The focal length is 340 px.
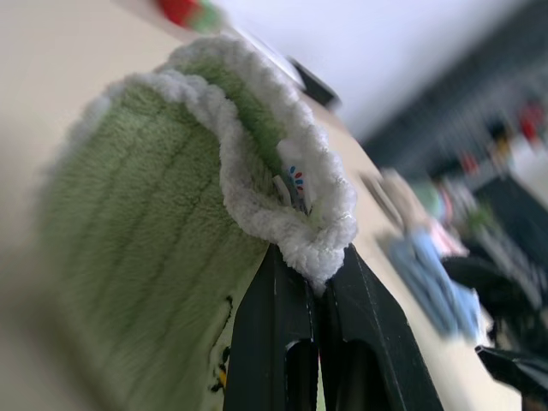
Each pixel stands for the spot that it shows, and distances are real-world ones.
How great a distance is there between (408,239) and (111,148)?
435 mm

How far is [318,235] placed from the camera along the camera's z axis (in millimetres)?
69

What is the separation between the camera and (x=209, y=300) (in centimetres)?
10.0

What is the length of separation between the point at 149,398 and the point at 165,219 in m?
0.057

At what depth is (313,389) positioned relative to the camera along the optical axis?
0.200ft

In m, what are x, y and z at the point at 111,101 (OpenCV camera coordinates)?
(-0.053, -0.034, 0.109)

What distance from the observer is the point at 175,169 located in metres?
0.104

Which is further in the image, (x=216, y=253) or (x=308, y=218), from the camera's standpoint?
(x=216, y=253)

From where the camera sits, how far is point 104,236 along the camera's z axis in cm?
10.8

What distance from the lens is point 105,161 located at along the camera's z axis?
10.7 cm

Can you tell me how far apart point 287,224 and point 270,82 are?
4.1cm

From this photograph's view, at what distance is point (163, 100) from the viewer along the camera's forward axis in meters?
0.105

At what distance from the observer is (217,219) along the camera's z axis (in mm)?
101

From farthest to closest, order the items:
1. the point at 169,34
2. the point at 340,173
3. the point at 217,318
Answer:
the point at 169,34
the point at 217,318
the point at 340,173

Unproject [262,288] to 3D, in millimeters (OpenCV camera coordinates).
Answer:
(-2, 16, 65)

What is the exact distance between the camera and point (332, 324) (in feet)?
0.203

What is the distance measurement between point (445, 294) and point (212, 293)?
425 mm

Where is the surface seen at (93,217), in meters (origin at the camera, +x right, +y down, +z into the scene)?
(-0.058, 0.004, 0.108)

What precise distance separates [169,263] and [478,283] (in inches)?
10.18

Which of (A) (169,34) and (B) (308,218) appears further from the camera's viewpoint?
(A) (169,34)

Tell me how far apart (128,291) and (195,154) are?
1.92 inches

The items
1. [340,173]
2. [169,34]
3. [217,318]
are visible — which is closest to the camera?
[340,173]

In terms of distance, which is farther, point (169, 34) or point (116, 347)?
point (169, 34)
